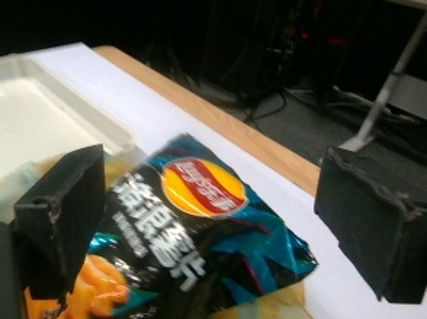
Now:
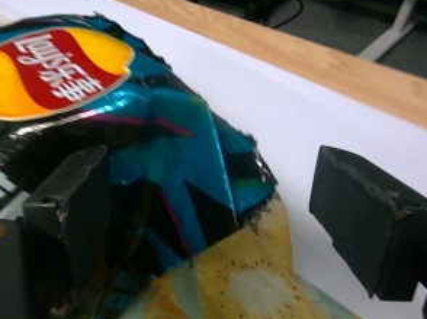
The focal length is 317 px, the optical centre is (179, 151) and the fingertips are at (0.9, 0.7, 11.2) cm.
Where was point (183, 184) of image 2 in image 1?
[262, 257]
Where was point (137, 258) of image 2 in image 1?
[214, 296]
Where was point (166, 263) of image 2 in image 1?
[239, 299]
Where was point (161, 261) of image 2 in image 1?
[235, 298]
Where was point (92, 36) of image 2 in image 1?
[217, 170]
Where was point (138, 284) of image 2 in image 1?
[206, 315]
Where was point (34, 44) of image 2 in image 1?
[185, 167]
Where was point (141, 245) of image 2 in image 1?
[221, 288]
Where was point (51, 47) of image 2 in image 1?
[196, 171]
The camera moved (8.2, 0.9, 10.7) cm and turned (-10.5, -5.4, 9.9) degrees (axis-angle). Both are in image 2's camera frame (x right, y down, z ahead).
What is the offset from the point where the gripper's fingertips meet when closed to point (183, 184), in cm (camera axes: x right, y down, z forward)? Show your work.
Match in image 1: (262, 257)
Lens distortion: small
With the camera's turn undone = (262, 257) rotated by (10.5, 5.4, -9.9) degrees = (303, 180)
Disparity in x = 303 - 183 = 120 px
Pixels from centre = 303 - 179 = 124 px
Depth = (focal length · move right - pixels from centre · move ahead) / disparity = (317 · 8.2 - 124 · 10.7) / 120 = (2599.4 - 1326.8) / 120 = 1272.6 / 120 = 10.6 cm
Right of the camera = (x - centre x) · depth / focal length = (183 - 179) · 10.6 / 317 = 0.1 cm
Down from the camera = (y - centre y) · depth / focal length = (184 - 151) · 10.6 / 317 = 1.1 cm
From the fingertips = (right, down, depth) - fingertips = (0.1, 1.1, 10.6) - (0.9, 0.7, 11.2) = (-0.8, 0.4, -0.6) cm
Between the fingers? yes
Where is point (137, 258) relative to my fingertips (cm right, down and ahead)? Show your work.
Match in image 1: (214, 296)
Lens distortion: small
With the camera's turn undone = (214, 296) rotated by (10.5, 5.4, -9.9) degrees = (260, 223)
Disparity in x = 260 - 137 = 123 px
Pixels from centre = 260 - 179 = 81 px
Depth = (focal length · move right - pixels from centre · move ahead) / disparity = (317 · 8.2 - 81 · 10.7) / 123 = (2599.4 - 866.7) / 123 = 1732.7 / 123 = 14.1 cm
Right of the camera = (x - centre x) · depth / focal length = (137 - 179) · 14.1 / 317 = -1.9 cm
Down from the camera = (y - centre y) · depth / focal length = (258 - 151) · 14.1 / 317 = 4.8 cm
From the fingertips = (right, down, depth) - fingertips = (-1.9, 4.8, 14.1) - (0.9, 0.7, 11.2) = (-2.8, 4.1, 2.9) cm
Between the fingers? no
